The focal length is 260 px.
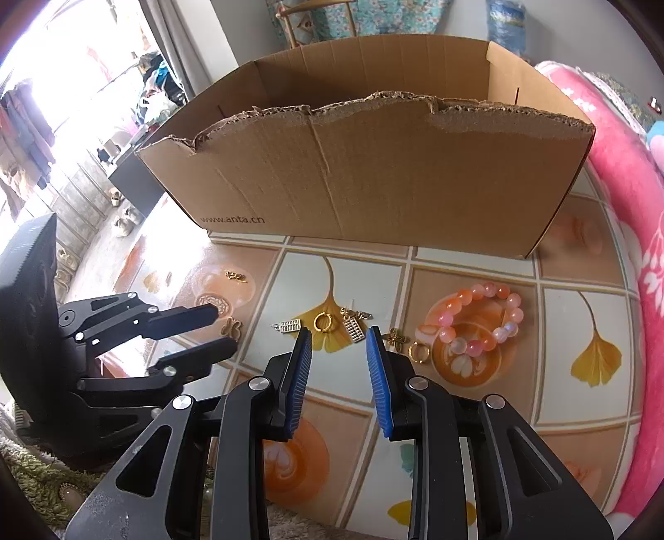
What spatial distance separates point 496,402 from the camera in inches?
2.49

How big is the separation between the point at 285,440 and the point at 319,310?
0.355ft

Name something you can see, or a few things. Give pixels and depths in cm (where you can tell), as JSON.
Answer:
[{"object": "gold clasp", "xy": [231, 327], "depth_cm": 17.8}, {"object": "counter", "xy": [468, 262], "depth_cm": 16.3}, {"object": "pink bead bracelet", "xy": [480, 317]}, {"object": "flat silver charm", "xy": [290, 325], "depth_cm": 17.0}, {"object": "gold clover charm", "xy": [396, 337], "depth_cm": 14.9}, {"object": "cardboard box", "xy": [373, 182], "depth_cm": 13.4}]

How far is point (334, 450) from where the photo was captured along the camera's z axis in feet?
0.400

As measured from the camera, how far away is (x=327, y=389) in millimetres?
142

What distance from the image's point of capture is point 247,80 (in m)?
0.243

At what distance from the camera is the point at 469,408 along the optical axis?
6.9 cm

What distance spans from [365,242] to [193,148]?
13.9 cm

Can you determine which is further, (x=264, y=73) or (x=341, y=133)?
(x=264, y=73)

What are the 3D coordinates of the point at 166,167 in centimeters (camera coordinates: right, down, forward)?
(-13.6, -8.3, 15.4)

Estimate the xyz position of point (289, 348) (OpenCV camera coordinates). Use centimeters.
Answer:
(-3.3, 4.9, 16.1)

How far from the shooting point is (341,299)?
0.171 meters

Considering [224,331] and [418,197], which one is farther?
[224,331]

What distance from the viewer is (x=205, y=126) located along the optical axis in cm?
20.7

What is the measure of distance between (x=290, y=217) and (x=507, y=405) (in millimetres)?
175

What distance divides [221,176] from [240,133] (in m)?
0.049

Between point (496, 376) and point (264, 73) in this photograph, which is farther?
point (264, 73)

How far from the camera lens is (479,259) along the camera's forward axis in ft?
0.530
